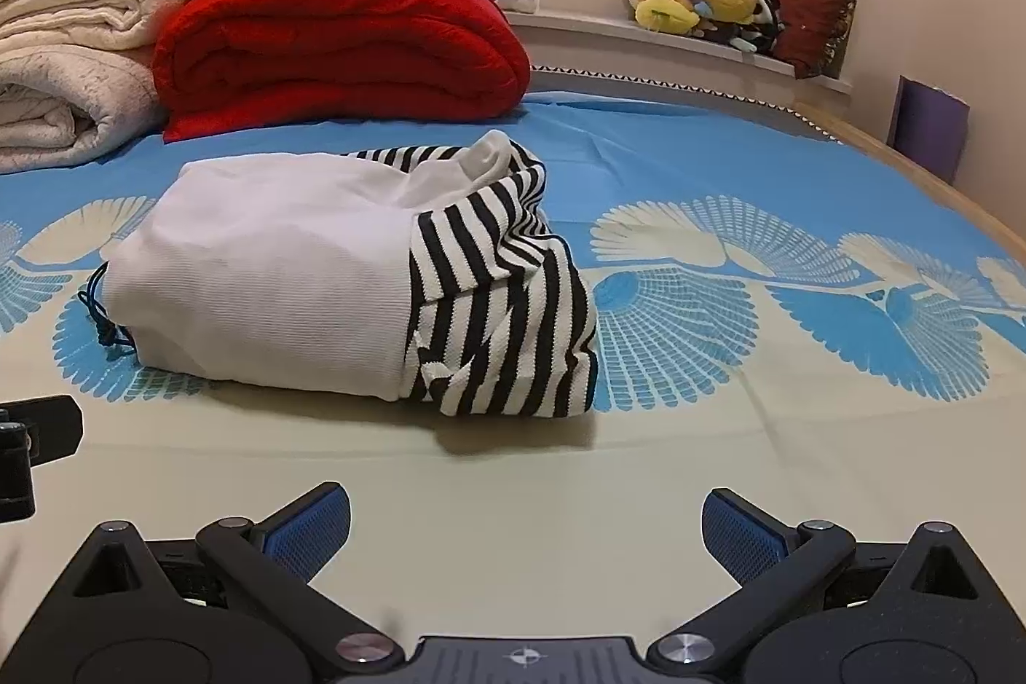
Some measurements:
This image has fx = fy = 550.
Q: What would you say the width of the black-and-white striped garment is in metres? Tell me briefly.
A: Probably around 0.081m.
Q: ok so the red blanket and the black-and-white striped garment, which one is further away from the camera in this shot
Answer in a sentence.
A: The red blanket is the more distant one.
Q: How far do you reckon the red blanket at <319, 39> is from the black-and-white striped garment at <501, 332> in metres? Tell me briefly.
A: Straight line: 0.624m.
